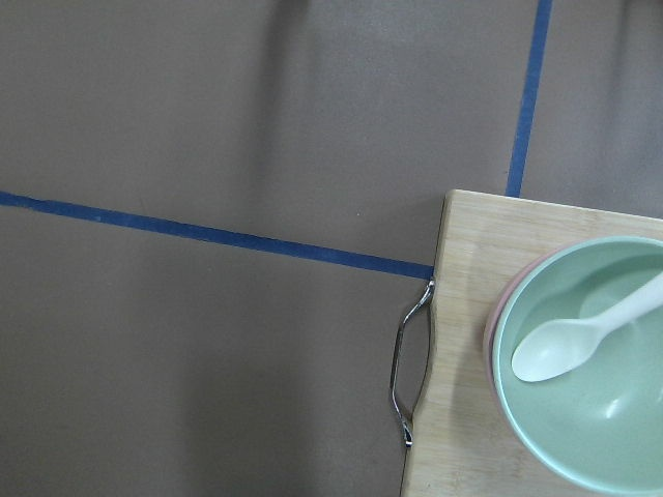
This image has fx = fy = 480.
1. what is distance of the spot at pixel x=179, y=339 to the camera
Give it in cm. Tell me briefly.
The depth is 34.2 cm.
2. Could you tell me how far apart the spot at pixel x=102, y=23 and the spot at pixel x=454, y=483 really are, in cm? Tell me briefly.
Straight line: 40.9 cm.
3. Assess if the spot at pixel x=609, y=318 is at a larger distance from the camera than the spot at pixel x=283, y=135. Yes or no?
No.
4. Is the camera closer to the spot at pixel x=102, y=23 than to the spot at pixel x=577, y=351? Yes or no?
No.
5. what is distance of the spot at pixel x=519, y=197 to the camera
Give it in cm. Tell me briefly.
34.1 cm.
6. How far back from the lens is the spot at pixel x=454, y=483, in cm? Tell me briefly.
The spot at pixel x=454, y=483 sits about 32.3 cm away.
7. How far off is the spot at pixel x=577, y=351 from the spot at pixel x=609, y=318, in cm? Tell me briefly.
approx 3.0 cm
